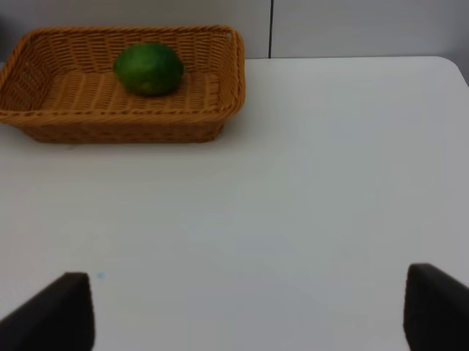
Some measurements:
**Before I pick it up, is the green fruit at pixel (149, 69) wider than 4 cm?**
Yes

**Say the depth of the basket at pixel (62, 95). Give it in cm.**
About 62.6 cm

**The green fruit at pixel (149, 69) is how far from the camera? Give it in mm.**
About 578 mm

